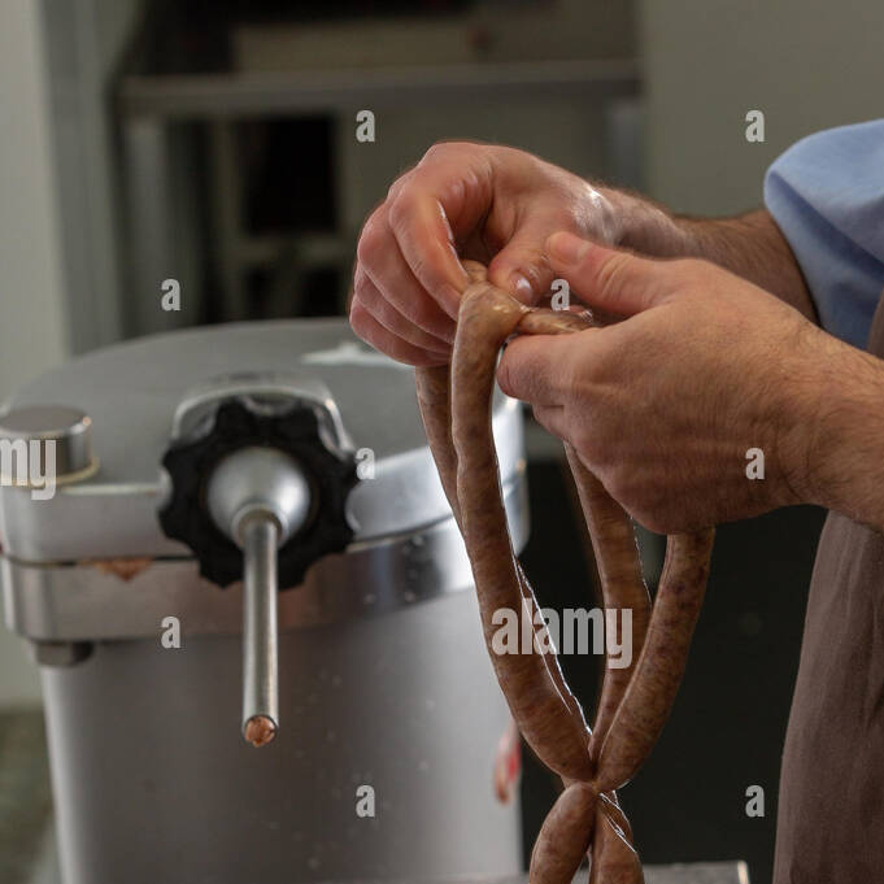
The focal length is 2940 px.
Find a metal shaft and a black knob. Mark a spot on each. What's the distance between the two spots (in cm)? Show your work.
Metal shaft: at (258, 626), depth: about 156.1 cm
Black knob: at (274, 434), depth: about 169.9 cm
Offset across the image: about 11.5 cm
Depth offset = 169.9 - 156.1 = 13.8 cm
Distance = sqrt(offset across the image^2 + depth offset^2) = sqrt(11.5^2 + 13.8^2) = 18.0 cm
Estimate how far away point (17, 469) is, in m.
1.731
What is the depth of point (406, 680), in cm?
182.3
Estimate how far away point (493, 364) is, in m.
1.227
